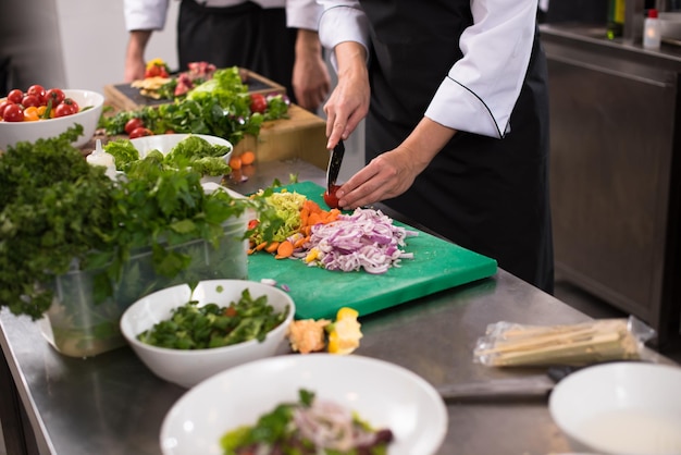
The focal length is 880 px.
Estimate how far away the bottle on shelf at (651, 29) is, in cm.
286.9
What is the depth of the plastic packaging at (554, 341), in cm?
122.4
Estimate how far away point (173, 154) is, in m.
1.951
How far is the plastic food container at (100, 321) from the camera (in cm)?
131.3
